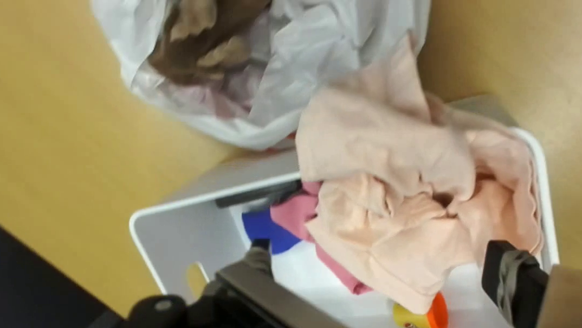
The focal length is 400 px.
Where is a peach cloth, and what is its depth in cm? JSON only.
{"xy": [402, 153], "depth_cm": 28.0}
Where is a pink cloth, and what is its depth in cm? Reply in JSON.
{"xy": [291, 213], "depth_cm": 43.9}
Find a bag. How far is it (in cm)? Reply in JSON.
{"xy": [317, 38], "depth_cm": 37.1}
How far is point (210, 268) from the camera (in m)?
0.520
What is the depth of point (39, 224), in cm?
74.0
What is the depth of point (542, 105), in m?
0.394
